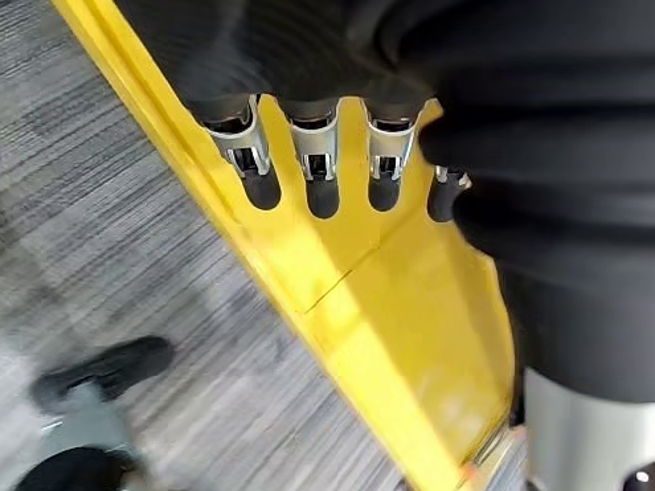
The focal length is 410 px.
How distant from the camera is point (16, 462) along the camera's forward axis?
0.557 m

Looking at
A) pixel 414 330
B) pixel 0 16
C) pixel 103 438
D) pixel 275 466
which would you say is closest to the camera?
pixel 103 438

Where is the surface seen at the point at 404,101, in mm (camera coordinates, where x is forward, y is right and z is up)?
(116, 21, 38)

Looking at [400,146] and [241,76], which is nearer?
[241,76]

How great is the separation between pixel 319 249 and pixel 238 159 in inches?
14.39

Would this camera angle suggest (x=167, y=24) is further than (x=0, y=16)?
No

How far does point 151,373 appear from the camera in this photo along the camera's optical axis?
0.608m

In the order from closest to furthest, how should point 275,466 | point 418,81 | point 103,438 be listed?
point 418,81
point 103,438
point 275,466

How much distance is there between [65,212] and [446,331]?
0.584 metres

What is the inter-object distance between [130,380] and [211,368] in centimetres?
12.3

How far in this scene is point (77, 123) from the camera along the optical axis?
0.538m

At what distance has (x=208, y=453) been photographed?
700 millimetres

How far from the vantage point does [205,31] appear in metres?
0.078

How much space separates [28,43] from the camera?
1.664 ft

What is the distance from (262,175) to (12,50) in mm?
498

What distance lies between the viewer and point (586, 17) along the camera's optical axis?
0.138ft

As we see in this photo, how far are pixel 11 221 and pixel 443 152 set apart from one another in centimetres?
60.4

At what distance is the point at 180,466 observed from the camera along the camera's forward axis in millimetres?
677

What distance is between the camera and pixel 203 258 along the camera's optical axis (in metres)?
0.636

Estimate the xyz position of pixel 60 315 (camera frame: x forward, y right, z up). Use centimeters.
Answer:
(55.9, -35.2, -9.4)

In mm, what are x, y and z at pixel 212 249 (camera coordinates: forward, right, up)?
(640, -174, -8)

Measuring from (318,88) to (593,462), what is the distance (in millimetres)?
86

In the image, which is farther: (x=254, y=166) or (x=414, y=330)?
(x=414, y=330)
